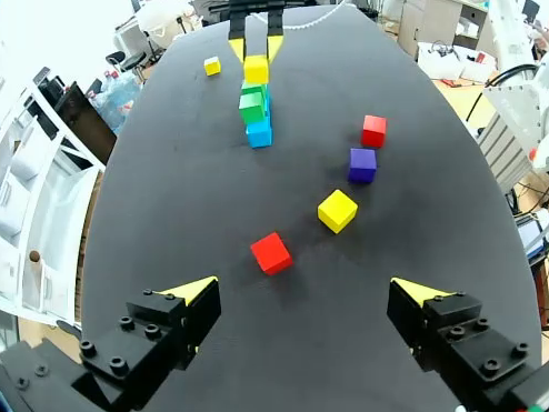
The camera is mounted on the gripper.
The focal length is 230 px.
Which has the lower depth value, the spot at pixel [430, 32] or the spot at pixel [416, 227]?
the spot at pixel [416, 227]
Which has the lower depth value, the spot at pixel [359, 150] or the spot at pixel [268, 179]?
the spot at pixel [359, 150]
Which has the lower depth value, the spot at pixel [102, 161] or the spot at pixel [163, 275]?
the spot at pixel [163, 275]
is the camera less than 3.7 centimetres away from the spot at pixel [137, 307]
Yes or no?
no
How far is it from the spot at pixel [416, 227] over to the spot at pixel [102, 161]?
202.2 centimetres
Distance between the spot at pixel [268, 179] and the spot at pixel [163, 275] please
18.6 centimetres
